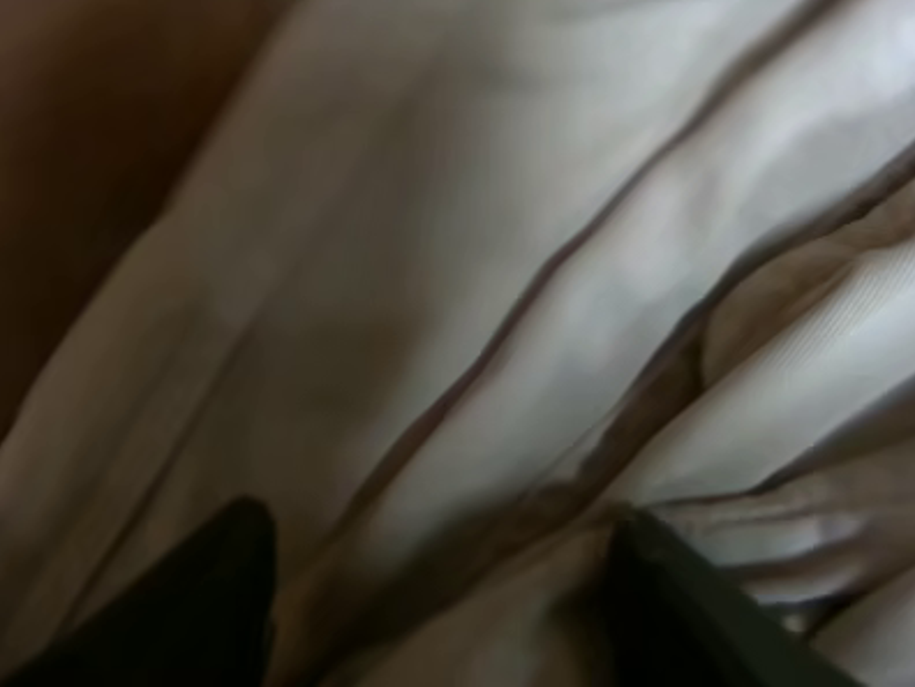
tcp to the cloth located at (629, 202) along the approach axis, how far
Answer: Around 2.1cm forward.
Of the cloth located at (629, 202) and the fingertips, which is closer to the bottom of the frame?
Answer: The fingertips are nearer the bottom of the frame than the cloth located at (629, 202).
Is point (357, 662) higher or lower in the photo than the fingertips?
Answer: In the photo, point (357, 662) appears lower than the fingertips.
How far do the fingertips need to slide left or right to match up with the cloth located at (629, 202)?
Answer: Estimate: 2.5cm right.
